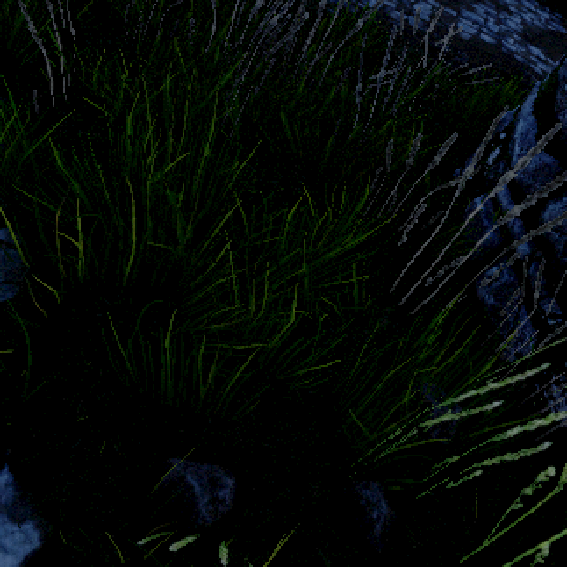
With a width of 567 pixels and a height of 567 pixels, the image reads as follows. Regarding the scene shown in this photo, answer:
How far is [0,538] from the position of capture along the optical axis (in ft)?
6.14

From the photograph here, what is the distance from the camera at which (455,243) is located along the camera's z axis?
379 centimetres

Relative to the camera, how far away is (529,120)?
11.3 ft

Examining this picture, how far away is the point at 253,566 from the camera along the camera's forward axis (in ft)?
6.90

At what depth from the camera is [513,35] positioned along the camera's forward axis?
26.3 feet

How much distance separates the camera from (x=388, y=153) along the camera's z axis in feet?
10.3

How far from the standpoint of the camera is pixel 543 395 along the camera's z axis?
9.65ft
